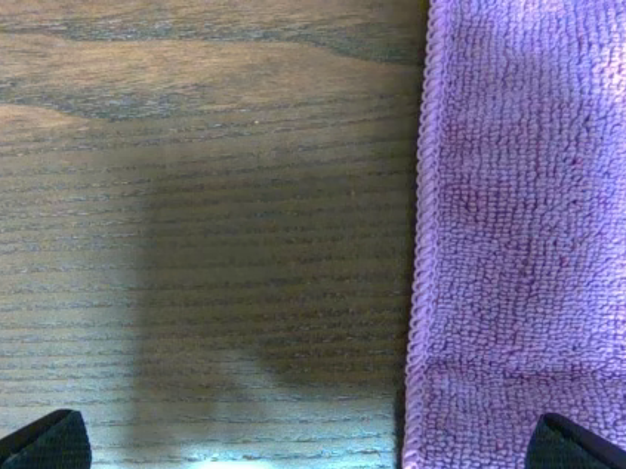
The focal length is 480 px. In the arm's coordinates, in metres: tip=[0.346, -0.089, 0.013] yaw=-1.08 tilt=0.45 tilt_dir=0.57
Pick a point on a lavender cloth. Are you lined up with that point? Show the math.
Lavender cloth: at (592, 318)
Where the gripper would land: (302, 402)
Error right in the image ≈ 0.069 m
Error up in the image ≈ 0.022 m
Image right, in the arm's axes = (cos(yaw), sin(yaw)) = (cos(-1.08), sin(-1.08)) = (0.471, -0.882)
Image up, in the arm's axes = (-sin(yaw), cos(yaw)) = (0.882, 0.471)
Move = error right · image right + error up · image up = 0.069 · (0.471, -0.882) + 0.022 · (0.882, 0.471) = (0.052, -0.050) m
Goal = tip + move = (0.346, -0.089) + (0.052, -0.050) = (0.398, -0.139) m
Length of the move = √(0.052² + (-0.050)²) = 0.072 m
Lined up (within 0.02 m)? 0.072 ≥ 0.02, so no
